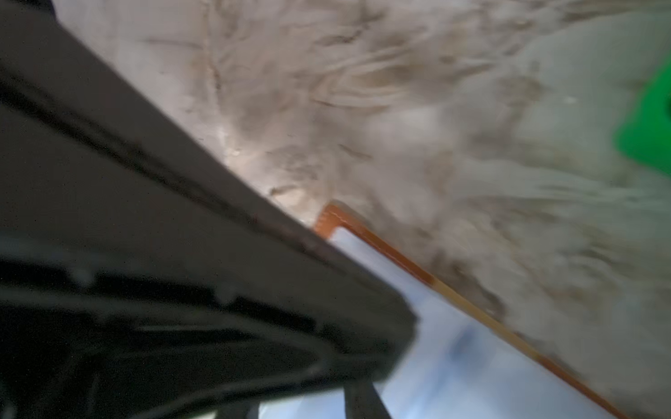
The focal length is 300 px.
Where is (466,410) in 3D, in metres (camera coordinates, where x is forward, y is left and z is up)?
(0.133, -0.053, -0.077)

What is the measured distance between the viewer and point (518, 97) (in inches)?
5.27

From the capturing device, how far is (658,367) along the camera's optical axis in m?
0.119

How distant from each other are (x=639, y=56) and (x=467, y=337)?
0.385 feet

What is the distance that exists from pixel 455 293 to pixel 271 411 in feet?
0.357

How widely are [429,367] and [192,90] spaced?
19.2 centimetres

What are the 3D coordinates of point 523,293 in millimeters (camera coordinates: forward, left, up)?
(131, -74, -31)

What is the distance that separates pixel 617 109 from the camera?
0.411 feet

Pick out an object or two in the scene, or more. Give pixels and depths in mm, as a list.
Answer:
- card holder (460,403): 134 mm

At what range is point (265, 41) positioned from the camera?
0.169 m

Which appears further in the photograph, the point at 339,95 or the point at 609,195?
the point at 339,95

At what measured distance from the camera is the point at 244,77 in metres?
0.172

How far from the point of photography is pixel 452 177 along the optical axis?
13.9 cm

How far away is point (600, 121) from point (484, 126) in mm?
38

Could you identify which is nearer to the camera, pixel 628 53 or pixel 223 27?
pixel 628 53

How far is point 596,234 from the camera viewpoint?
0.125 metres

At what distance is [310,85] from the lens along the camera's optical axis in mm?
160
